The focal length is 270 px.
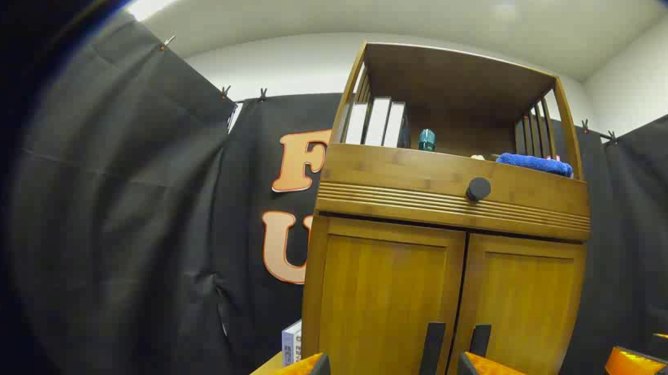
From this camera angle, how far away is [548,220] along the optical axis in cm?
35.6

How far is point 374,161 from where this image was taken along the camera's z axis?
1.582ft

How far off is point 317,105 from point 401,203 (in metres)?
0.94

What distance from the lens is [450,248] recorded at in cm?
40.2

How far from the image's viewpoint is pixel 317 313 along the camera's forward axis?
430 millimetres

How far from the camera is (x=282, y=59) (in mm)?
1485

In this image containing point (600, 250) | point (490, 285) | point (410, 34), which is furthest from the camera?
point (410, 34)

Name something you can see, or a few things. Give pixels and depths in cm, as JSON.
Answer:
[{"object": "wooden double-door shoe cabinet", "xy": [447, 200], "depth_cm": 42.3}, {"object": "blue cloth", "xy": [535, 164], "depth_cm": 42.4}, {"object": "black vertical handle", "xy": [432, 353], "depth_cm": 33.8}, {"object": "small box", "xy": [292, 342], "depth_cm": 60.6}, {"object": "round black knob", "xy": [478, 187], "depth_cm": 38.5}]

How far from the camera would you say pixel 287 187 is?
1109 millimetres

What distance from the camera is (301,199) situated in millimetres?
1074

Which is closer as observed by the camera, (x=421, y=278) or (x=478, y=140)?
(x=421, y=278)

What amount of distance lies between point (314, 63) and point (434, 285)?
1.48 m

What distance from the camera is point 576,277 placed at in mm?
311

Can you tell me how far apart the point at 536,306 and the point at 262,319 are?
1069mm

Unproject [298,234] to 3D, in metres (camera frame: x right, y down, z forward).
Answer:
(-0.147, 0.209, 1.036)

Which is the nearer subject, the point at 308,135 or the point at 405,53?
the point at 405,53

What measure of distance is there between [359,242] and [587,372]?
4.434ft

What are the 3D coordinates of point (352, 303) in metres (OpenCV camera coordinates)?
(0.025, 0.234, 0.420)
